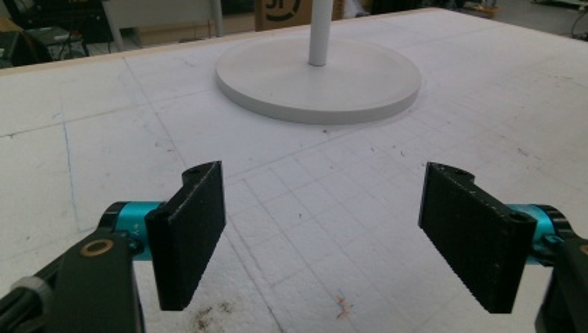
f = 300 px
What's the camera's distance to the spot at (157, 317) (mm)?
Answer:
118 mm.
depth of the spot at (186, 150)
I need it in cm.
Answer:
21 cm.
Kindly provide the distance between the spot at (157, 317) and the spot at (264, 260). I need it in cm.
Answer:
5 cm.
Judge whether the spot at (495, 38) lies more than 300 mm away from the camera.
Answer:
Yes.
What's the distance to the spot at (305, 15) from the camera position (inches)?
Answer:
65 in.
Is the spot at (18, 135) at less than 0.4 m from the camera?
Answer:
Yes.
